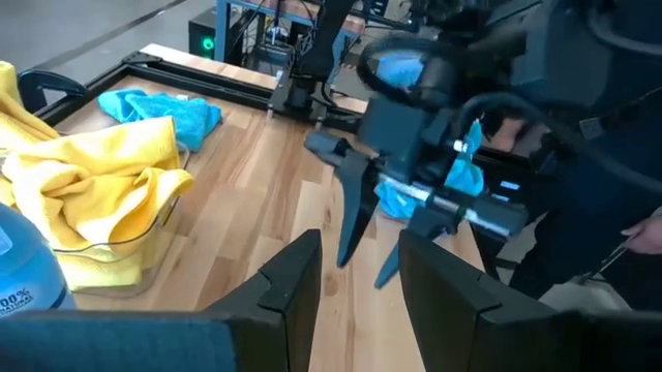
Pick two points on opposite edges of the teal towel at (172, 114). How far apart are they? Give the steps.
True span: about 18.4 cm
Edges: (112, 91), (211, 130)
Apparent span = sqrt((211 - 112)^2 + (130 - 91)^2) = 106 px
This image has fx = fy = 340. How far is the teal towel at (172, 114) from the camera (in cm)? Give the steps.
Depth = focal length * true span / apparent span = 340 * 18.4 / 106 = 59.0 cm
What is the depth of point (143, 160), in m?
0.369
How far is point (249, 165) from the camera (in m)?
0.586
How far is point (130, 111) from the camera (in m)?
0.571
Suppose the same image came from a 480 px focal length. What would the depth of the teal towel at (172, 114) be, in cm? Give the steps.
Depth = focal length * true span / apparent span = 480 * 18.4 / 106 = 83.3 cm
